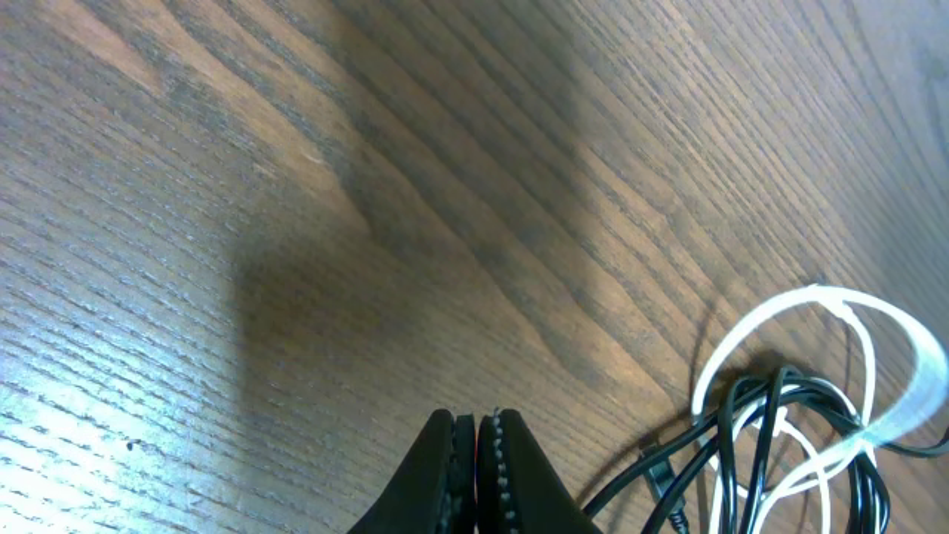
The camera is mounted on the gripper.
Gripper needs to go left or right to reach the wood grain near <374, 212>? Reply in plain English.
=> To reach the wood grain near <374, 212>, the hand has to go left.
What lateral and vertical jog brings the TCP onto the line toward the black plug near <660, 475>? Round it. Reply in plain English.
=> Centering the claw on the black plug near <660, 475> means moving it 0.07 m to the right and 0.08 m down.
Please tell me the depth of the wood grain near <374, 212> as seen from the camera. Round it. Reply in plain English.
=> The distance between the lens and the wood grain near <374, 212> is 0.14 m.
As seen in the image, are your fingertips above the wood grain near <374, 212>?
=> No.
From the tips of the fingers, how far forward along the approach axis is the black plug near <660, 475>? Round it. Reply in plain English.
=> Moving straight along its axis, the tool tip reaches the level of the black plug near <660, 475> after 0.06 m.
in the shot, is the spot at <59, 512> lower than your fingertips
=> Yes.
